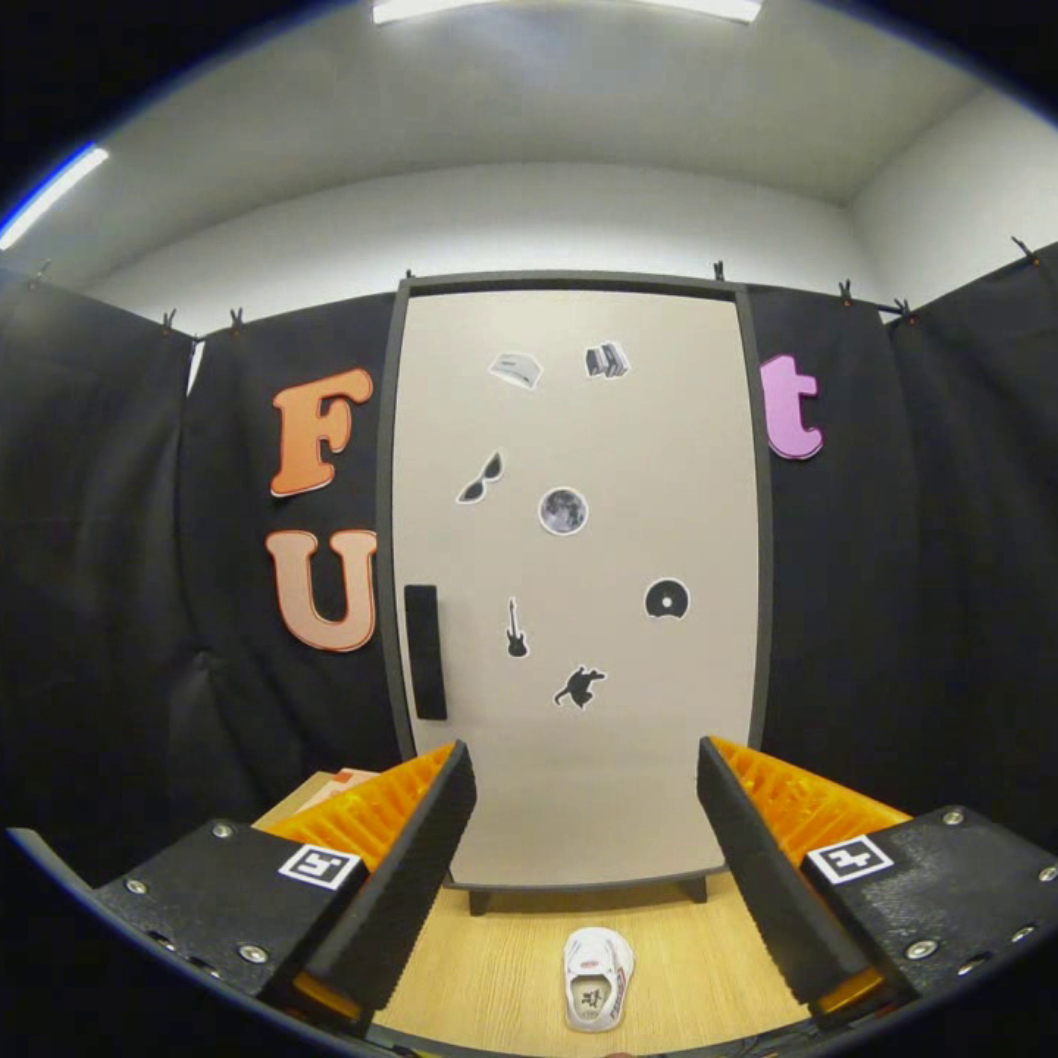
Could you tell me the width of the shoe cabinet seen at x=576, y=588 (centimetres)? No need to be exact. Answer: 34
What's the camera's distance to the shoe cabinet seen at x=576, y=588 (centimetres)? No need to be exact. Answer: 42
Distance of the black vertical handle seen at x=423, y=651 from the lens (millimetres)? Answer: 393
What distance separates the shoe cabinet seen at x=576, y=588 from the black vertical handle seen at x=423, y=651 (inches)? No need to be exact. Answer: 6
